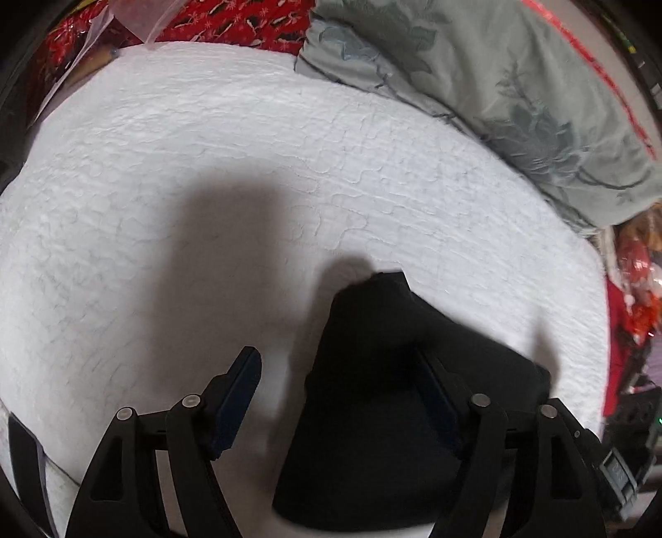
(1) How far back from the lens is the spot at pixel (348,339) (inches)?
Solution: 5.6 inches
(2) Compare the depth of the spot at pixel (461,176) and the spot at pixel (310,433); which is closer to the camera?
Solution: the spot at pixel (310,433)
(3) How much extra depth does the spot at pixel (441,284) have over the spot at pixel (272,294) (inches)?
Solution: 1.3 inches
